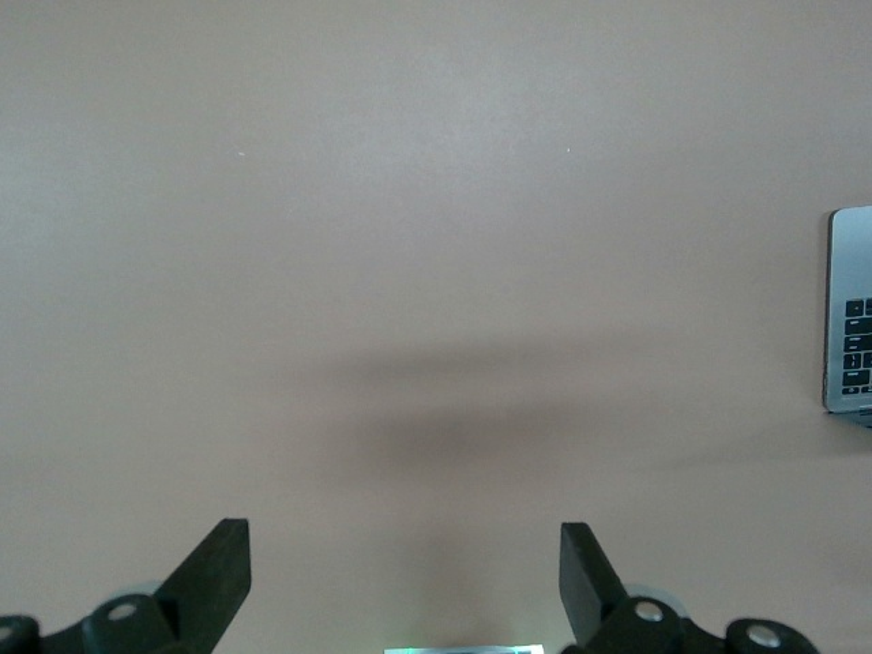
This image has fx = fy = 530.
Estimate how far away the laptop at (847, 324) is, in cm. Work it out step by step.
Real size ≈ 21.8 cm
Endpoints: (847, 209), (847, 418)
Size in pixels = 418 - 209 = 209 px
Depth = focal length * real size / size in pixels = 530 * 21.8 / 209 = 55.3 cm
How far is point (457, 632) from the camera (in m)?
0.629
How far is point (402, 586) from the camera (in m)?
0.620
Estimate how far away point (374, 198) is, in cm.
53.3
